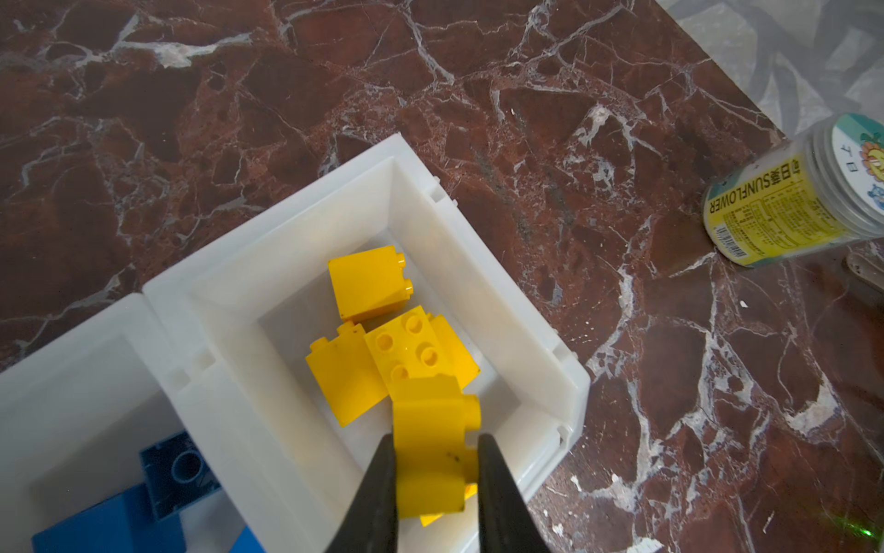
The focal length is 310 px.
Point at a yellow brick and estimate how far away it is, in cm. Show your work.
Pixel: (373, 289)
Edge pixels: (334, 293), (403, 275)
Size in pixels = sqrt((403 - 334)**2 + (293 - 275)**2) = 71 px
Real size ~ 3.8 cm
Depth = focal length * real size / size in pixels = 310 * 3.8 / 71 = 16.6 cm
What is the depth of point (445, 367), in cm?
15.3
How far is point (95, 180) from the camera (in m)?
0.193
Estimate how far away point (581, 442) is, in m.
0.212
